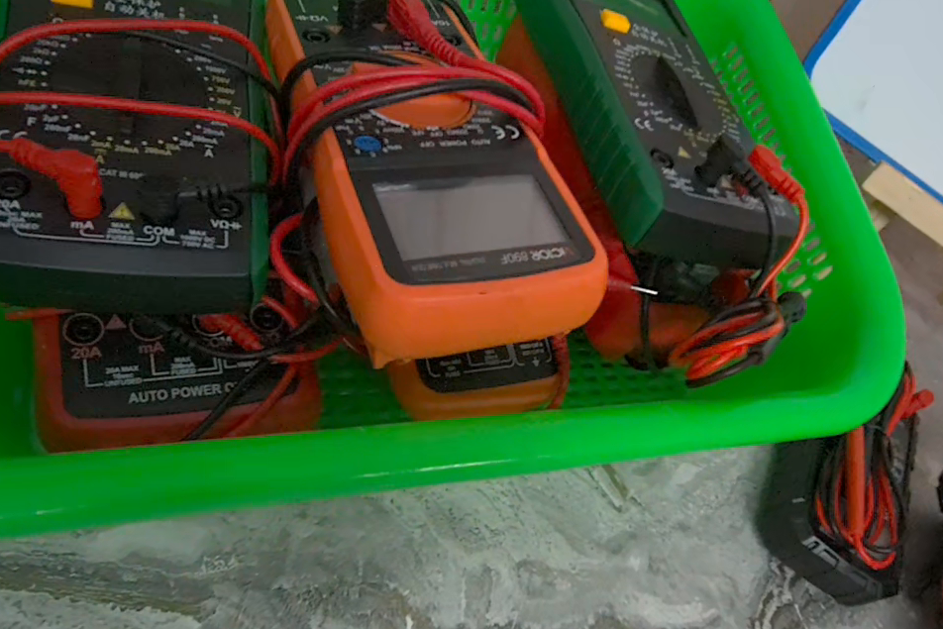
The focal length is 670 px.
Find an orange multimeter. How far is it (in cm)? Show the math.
Position in the image: (505, 377)
Endpoints: (396, 397), (564, 370)
Apparent size = √((564 − 396)² + (397 − 370)²) = 170 px
True size ≈ 6.9 cm
Distance from the camera = focal length × true size / apparent size = 670 × 6.9 / 170 = 27.2 cm
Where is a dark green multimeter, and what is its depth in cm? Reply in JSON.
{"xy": [664, 139], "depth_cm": 25.0}
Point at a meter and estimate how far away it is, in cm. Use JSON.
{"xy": [161, 246], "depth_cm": 19.1}
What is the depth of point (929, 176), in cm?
33.9
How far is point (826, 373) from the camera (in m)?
0.26
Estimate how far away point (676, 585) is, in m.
0.30
